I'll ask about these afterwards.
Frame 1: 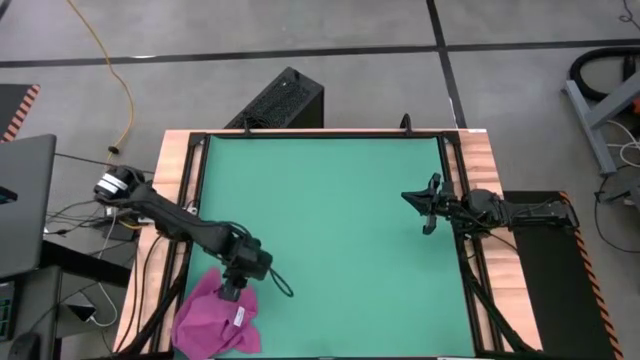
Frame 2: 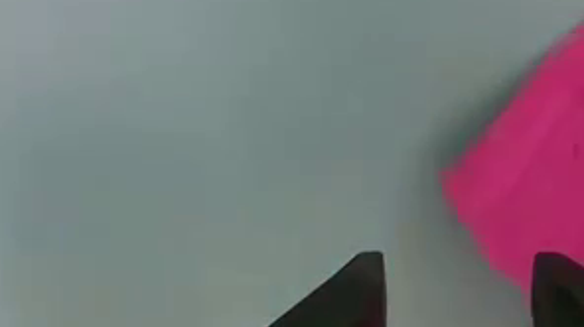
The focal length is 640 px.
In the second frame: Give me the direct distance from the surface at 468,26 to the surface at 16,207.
100 mm
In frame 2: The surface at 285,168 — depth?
139 mm
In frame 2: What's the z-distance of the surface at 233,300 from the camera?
143 mm
